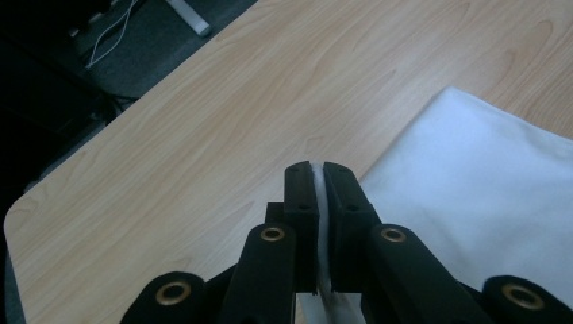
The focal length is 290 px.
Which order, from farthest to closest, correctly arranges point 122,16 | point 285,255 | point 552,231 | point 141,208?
point 122,16, point 141,208, point 552,231, point 285,255

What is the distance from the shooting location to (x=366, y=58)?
0.924ft

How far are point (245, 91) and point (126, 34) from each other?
1.615 m

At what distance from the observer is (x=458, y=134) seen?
0.726 feet

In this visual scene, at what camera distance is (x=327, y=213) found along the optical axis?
8.7 centimetres

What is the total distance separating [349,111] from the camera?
10.47 inches

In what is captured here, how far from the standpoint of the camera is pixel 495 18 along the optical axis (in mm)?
262

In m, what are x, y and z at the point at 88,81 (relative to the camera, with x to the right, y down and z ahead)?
(-0.823, -0.336, 1.209)

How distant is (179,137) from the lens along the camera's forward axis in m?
0.307

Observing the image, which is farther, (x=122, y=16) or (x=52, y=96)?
(x=122, y=16)

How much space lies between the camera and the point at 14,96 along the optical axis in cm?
100.0

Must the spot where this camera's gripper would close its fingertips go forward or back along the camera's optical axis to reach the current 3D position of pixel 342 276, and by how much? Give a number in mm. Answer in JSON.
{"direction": "back", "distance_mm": 37}

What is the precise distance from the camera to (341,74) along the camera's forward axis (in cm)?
28.3

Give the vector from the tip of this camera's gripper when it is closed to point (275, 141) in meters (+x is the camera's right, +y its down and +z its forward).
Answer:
(-0.020, -0.027, 0.161)

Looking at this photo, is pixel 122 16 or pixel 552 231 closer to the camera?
pixel 552 231

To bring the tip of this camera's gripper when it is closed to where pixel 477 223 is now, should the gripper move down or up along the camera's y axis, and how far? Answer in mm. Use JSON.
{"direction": "down", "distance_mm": 33}

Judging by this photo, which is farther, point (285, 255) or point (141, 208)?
point (141, 208)

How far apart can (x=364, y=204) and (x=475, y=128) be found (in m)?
0.191

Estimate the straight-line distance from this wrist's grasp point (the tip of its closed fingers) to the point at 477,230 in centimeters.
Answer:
14.5

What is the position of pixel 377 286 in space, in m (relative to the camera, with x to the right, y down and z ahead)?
(0.019, 0.026, 0.062)

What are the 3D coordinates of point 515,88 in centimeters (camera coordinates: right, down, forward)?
(18.5, -6.0, 23.5)

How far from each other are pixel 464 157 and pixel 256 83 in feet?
0.665

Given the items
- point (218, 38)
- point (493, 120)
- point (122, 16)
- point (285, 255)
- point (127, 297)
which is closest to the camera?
point (285, 255)

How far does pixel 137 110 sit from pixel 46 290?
20.2cm

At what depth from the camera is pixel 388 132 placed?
9.78 inches

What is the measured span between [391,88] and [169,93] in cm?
23.8

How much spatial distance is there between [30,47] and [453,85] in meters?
1.347
